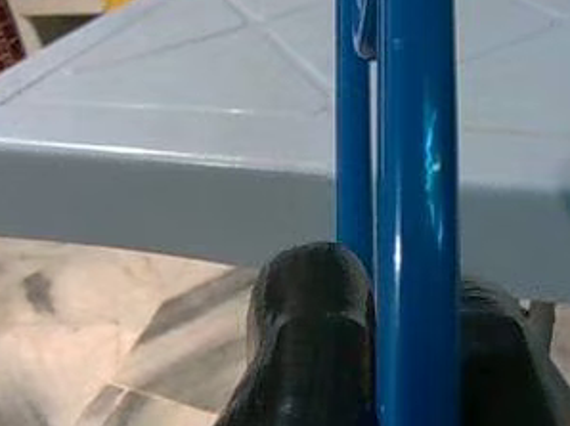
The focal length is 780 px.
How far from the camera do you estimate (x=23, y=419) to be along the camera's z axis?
1229 mm

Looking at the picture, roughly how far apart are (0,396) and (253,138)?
3.769 feet

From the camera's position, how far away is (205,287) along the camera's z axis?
55.53 inches

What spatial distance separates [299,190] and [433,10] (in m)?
0.188

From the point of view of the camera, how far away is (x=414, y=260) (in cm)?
6.0

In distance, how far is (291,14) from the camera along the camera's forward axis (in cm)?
39.6

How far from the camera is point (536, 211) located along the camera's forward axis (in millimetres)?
225

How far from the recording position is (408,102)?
0.209 feet

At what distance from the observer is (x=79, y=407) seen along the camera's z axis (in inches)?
48.23

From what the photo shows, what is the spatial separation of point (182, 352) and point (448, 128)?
1.255 m

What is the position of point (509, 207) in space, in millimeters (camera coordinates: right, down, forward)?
(67, -2, 228)

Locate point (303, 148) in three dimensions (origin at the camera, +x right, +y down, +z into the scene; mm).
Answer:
(7, -22, 261)

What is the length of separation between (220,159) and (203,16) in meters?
0.172

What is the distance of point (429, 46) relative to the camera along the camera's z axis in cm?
6.5

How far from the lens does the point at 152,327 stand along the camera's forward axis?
134.9 cm

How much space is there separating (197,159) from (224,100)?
49 millimetres

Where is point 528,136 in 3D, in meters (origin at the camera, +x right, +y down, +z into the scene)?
(0.080, -0.025, 0.250)

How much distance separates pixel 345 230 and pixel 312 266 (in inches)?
1.93
